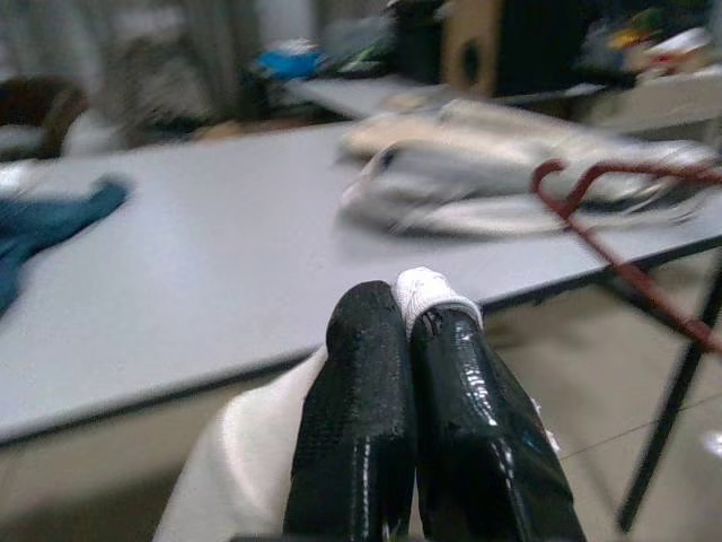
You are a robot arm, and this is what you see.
camera-to-spot at (69, 405) distance - 11 inches
camera-to-cloth at (428, 295) distance - 3 inches
camera-to-spot at (384, 127) distance - 28 inches
camera-to-spot at (85, 234) distance - 20 inches
camera-to-spot at (8, 339) distance - 14 inches
camera-to-spot at (706, 180) distance - 19 inches
the spot at (584, 184) camera range - 19 inches
